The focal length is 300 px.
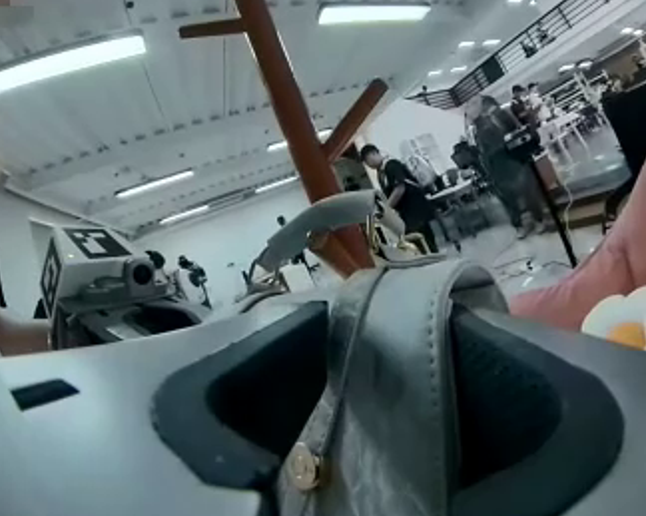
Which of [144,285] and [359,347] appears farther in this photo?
[144,285]

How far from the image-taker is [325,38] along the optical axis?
8.182 ft

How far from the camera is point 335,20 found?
5.885 feet

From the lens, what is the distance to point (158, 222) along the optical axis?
5.230 meters

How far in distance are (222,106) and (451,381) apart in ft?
12.630

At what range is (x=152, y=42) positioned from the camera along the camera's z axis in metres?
1.822

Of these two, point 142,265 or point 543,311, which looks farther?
point 543,311

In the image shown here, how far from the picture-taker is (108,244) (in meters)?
0.286

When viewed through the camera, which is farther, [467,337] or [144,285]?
[144,285]

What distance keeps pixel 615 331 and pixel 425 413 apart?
875mm

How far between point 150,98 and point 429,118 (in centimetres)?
379.5

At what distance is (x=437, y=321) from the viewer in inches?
3.71

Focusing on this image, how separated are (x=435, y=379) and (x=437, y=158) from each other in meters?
4.696

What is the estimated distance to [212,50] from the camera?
2184mm

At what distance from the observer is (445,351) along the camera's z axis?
92 mm

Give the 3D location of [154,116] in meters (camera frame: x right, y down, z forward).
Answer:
(-1.913, -1.405, 2.928)

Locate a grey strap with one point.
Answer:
(383, 427)

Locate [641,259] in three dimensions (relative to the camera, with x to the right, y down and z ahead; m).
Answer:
(0.859, 0.082, 0.583)
